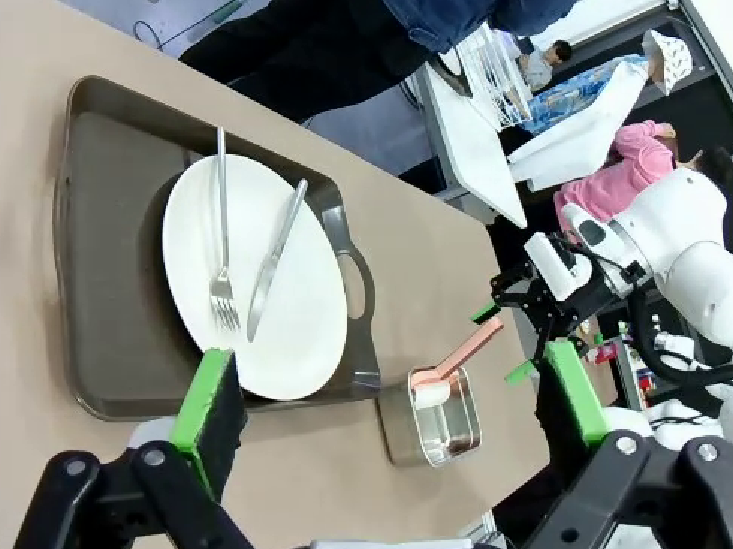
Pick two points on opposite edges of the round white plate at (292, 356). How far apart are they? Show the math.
Actual size ≈ 24.9 cm
Opposite edges: (197, 163), (311, 392)
Apparent size = √((311 - 197)² + (392 - 163)²) = 256 px
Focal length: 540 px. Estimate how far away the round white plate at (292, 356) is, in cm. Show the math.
Depth = focal length × actual size / apparent size = 540 × 24.9 / 256 = 52.5 cm
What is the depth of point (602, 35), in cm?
440.5
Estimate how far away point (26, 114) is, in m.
0.369
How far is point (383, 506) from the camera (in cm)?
56.6
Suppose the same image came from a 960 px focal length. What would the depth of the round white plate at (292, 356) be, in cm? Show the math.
Depth = focal length × actual size / apparent size = 960 × 24.9 / 256 = 93.4 cm
